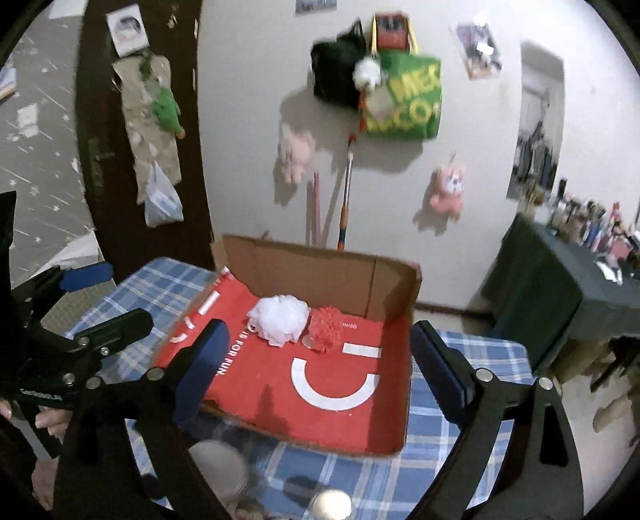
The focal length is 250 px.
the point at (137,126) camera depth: 80.4 centimeters
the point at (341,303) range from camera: 44.7 centimeters
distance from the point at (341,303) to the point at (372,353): 11.0 centimeters
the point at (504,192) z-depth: 94.0 centimeters
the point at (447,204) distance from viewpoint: 99.6 centimeters
